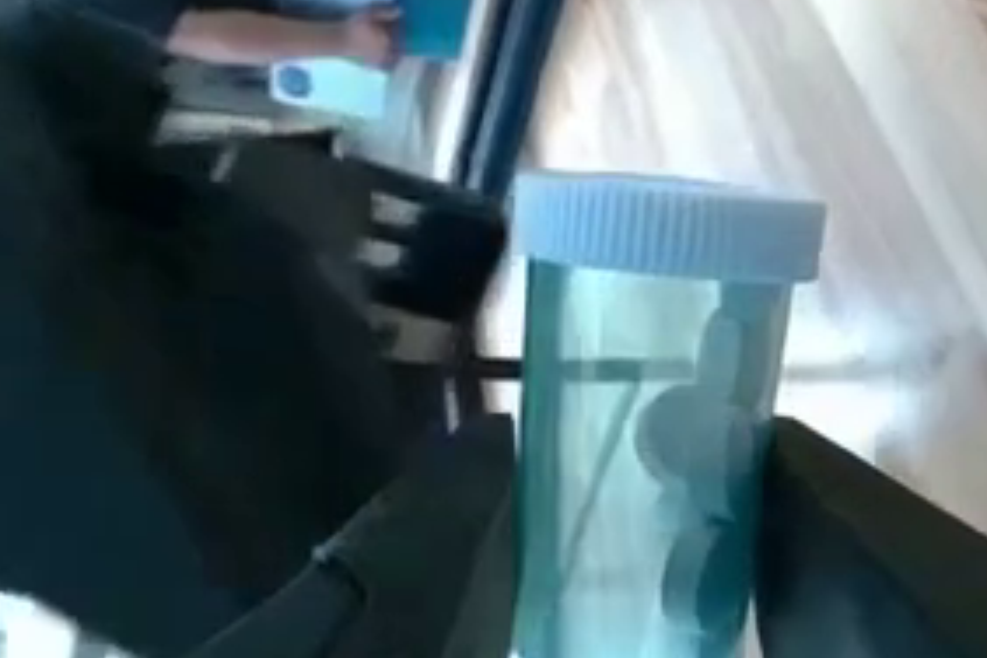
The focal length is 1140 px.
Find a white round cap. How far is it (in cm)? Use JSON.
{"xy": [673, 229], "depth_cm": 8.7}
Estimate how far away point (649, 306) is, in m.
0.09
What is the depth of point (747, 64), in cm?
38.9
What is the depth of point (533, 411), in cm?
9.6
